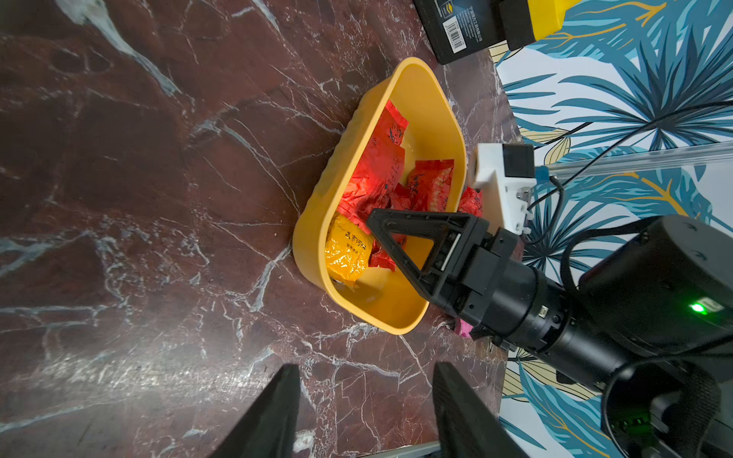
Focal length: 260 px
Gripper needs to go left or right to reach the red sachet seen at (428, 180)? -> Right
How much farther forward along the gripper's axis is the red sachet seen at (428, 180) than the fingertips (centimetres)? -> About 25 centimetres
